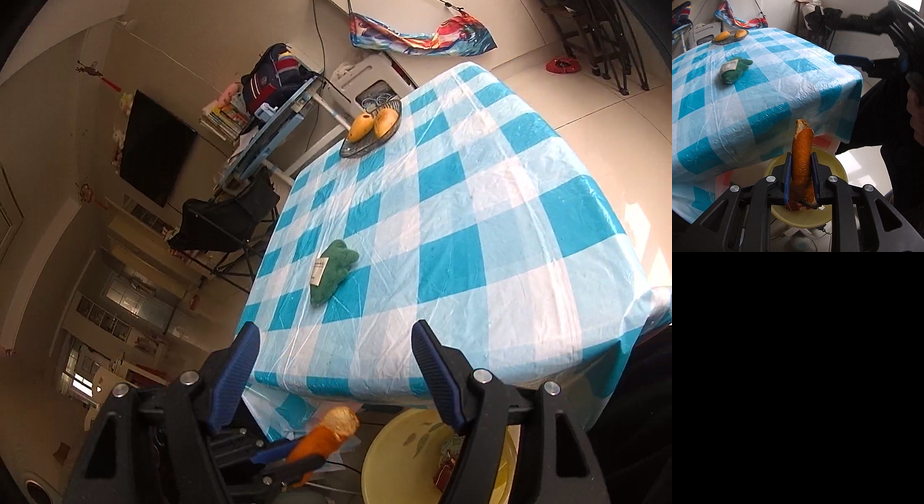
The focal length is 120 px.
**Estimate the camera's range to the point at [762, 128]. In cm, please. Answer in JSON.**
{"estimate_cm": 13.6}

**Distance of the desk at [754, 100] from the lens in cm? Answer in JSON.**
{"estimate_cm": 14.4}

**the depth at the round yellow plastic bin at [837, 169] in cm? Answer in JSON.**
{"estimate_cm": 30.1}

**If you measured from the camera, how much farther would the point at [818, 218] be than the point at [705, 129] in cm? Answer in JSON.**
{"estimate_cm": 11.9}

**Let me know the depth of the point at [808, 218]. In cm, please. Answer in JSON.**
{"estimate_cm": 23.6}

